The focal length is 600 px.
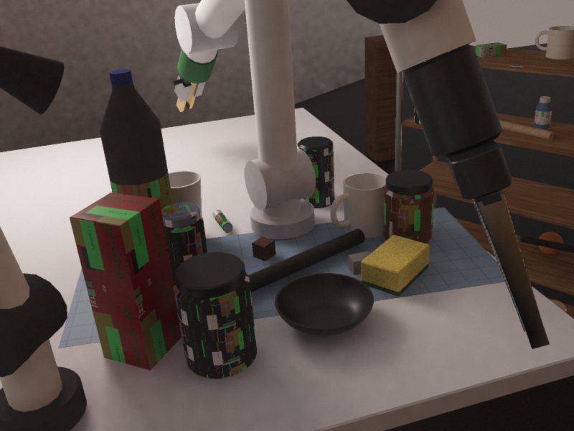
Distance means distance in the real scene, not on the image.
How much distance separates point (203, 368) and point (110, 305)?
135mm

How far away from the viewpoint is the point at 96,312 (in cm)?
73.1

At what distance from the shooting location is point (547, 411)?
1.677 meters

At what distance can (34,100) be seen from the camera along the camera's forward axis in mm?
785

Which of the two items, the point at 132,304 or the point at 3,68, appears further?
the point at 3,68

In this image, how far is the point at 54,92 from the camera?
2.571 feet

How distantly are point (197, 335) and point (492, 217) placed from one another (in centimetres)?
40.0

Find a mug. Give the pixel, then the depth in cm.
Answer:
(361, 204), 98.2 cm

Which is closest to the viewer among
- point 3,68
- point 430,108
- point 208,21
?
point 430,108

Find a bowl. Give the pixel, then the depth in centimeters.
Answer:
(324, 303), 83.6 centimeters

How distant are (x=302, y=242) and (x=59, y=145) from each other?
2.858 feet

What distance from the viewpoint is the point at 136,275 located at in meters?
0.687

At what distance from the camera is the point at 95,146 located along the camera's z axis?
154.6 cm

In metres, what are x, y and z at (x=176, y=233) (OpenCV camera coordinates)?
(-0.161, 0.026, 0.868)

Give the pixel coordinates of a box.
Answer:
(128, 277)

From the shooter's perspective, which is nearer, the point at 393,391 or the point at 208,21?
the point at 393,391

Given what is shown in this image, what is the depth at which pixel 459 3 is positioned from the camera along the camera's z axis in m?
0.392

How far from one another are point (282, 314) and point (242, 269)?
0.112 metres

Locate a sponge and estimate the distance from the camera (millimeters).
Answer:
[395,265], 847 millimeters

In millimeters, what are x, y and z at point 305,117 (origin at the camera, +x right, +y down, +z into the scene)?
(51, -271, 1656)

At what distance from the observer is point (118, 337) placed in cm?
73.4
